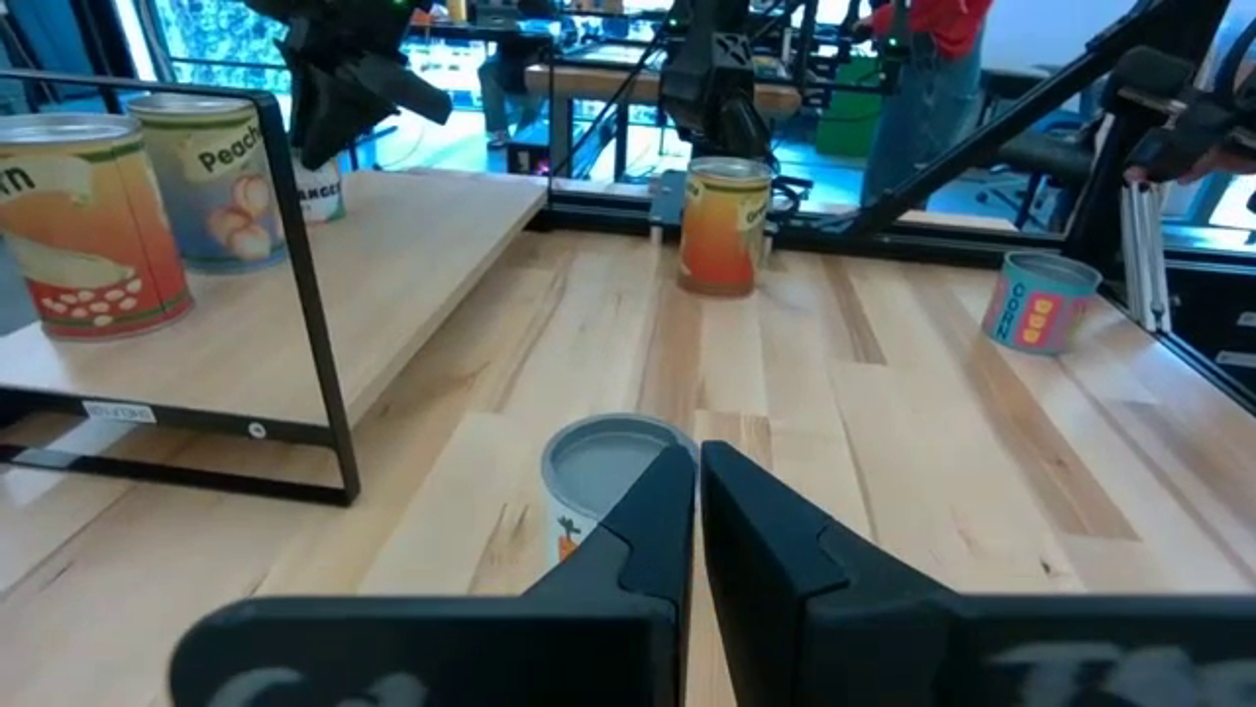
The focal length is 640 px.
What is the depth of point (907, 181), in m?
0.597
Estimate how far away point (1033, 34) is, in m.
3.414
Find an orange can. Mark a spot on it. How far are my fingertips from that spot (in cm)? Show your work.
Where the fingertips would meet: pixel (693, 471), depth ≈ 11.0 cm
Orange can: pixel (731, 179), depth ≈ 47.6 cm
Forward = object depth − fingertip depth = 47.6 − 11.0 = 36.6 cm
Right of the fingertips ≈ 6.2 cm
Down from the fingertips ≈ -15.4 cm
Straight-line distance = √(forward² + right² + down²) = √(36.6² + 6.2² + (-15.4)²) = 40.2 cm
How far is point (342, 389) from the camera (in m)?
0.300
